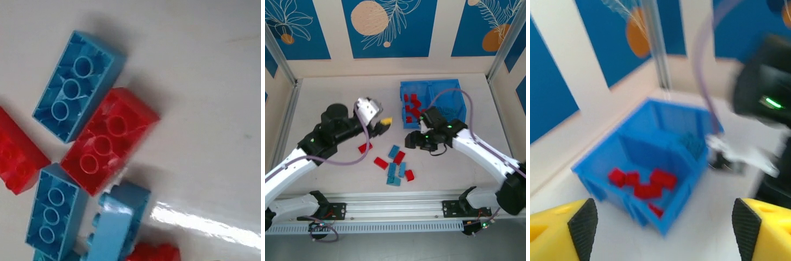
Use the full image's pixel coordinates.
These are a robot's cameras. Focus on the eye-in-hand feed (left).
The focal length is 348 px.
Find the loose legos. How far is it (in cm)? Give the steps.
Location: (56, 209)
Opposite edges: (33, 207), (81, 219)
Apparent span = √((81 − 33)² + (219 − 207)²) = 49 px
Real span ≈ 3.6 cm
Depth = focal length × real span / apparent span = 348 × 3.6 / 49 = 25.6 cm
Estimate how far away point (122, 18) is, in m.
0.212
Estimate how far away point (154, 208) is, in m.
0.230
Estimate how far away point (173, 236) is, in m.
0.228
